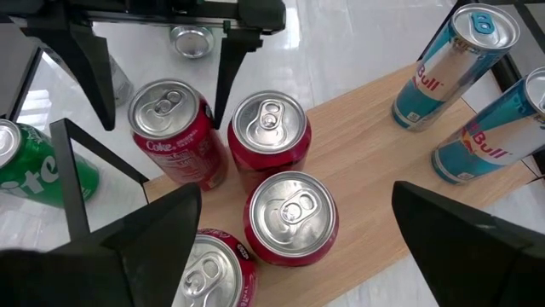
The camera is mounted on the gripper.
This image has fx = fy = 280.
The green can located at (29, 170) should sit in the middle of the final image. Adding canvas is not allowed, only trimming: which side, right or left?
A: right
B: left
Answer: A
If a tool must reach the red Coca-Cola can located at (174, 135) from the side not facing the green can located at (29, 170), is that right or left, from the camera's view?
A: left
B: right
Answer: B
